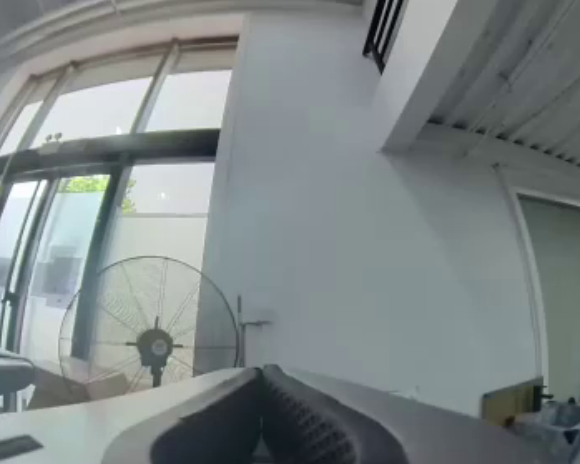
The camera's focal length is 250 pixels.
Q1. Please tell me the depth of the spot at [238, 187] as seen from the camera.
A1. That's 1.67 meters.

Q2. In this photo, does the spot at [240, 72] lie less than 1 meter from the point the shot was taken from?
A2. no

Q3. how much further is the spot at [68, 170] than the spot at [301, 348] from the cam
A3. 0.63 meters, approximately.

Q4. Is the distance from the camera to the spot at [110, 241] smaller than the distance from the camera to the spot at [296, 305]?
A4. no

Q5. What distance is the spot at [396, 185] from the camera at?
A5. It's 1.80 meters away.

